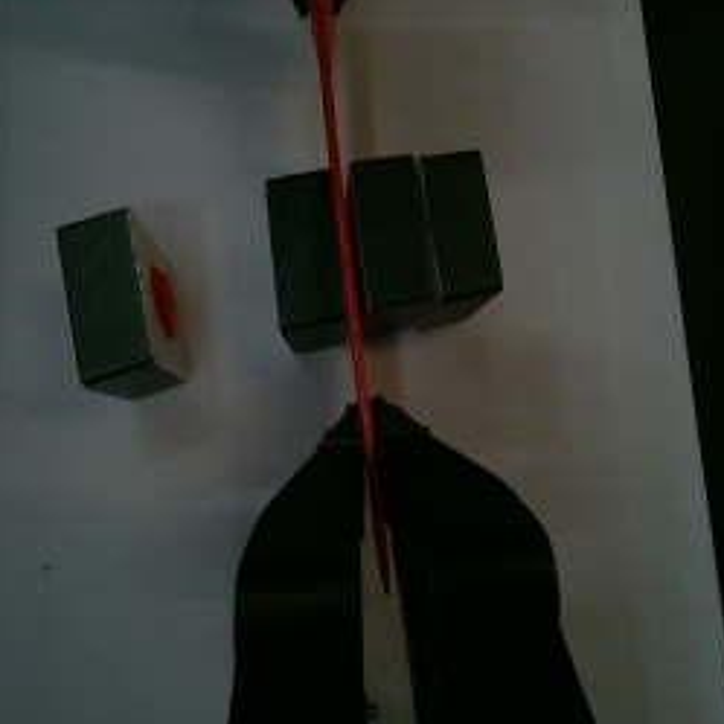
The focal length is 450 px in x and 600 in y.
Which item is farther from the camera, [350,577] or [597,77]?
[597,77]

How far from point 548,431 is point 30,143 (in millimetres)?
204

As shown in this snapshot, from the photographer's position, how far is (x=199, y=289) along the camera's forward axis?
0.521 feet

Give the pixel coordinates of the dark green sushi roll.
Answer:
(431, 245)

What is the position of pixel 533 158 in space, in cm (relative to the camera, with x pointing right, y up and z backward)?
(6.8, 6.0, -17.6)

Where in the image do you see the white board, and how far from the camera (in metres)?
[167,106], 0.164 metres

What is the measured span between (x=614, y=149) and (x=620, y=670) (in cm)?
14.8

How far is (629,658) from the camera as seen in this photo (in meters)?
0.158

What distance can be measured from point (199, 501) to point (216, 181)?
85 mm

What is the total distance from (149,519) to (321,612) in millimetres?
103

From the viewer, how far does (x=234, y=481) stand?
152 mm

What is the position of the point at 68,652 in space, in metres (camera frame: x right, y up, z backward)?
(-0.095, -0.071, -0.145)

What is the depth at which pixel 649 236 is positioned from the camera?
6.88 inches

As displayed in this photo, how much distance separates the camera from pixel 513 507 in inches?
3.25

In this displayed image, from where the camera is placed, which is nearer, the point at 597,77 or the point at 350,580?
the point at 350,580

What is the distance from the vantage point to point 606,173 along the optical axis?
0.582ft

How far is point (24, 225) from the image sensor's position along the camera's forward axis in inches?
6.20

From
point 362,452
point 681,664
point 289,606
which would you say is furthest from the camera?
point 681,664

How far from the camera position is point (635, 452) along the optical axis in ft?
0.546
